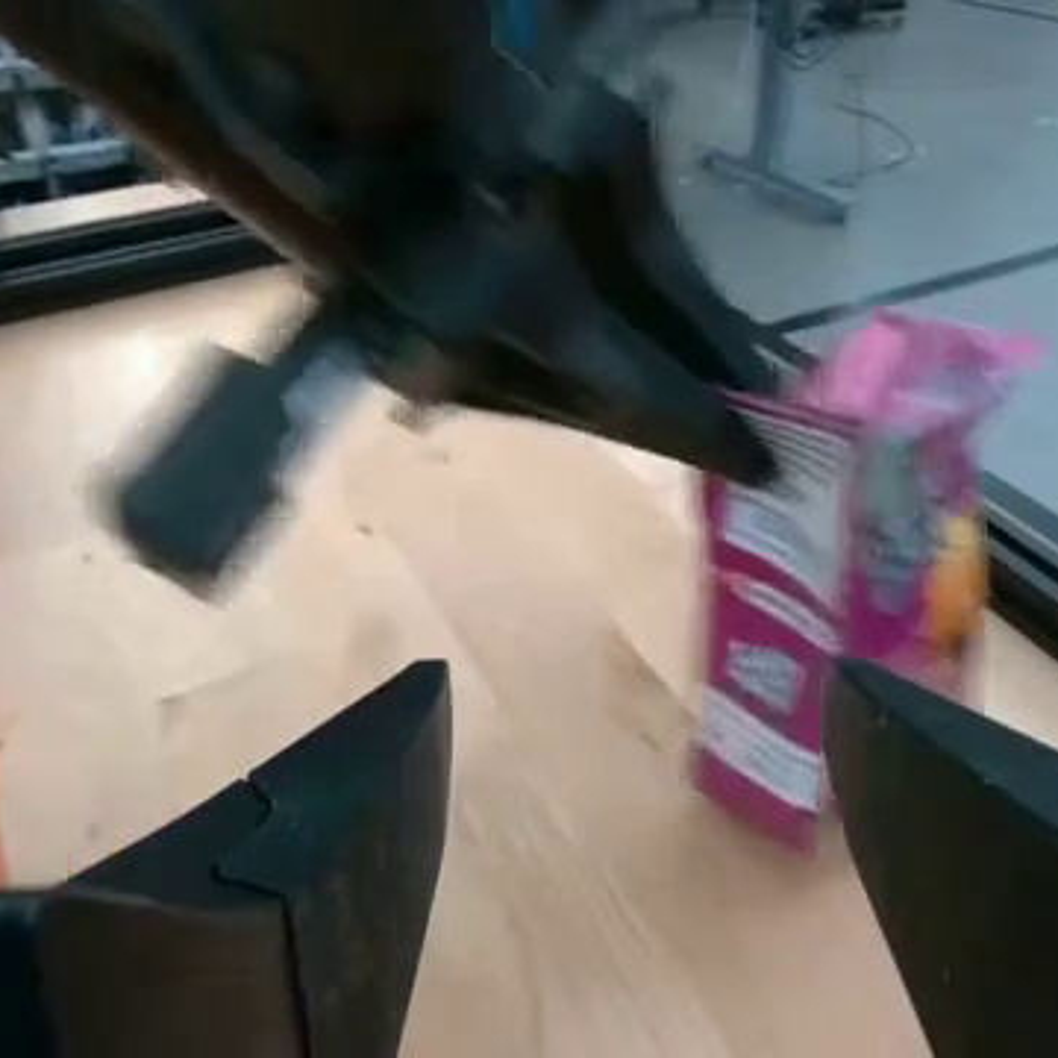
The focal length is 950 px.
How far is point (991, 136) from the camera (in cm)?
328.8
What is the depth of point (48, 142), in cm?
187.4
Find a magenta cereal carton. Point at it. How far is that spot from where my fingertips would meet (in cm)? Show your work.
Where the fingertips would meet: at (638, 697), depth ≈ 10.9 cm
Magenta cereal carton: at (847, 556), depth ≈ 19.0 cm
Forward = object depth - fingertip depth = 19.0 - 10.9 = 8.1 cm
Right of the fingertips ≈ 5.0 cm
Down from the fingertips ≈ -1.4 cm
Straight-line distance = √(forward² + right² + down²) = √(8.1² + 5.0² + (-1.4)²) = 9.6 cm
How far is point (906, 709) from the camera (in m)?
0.09
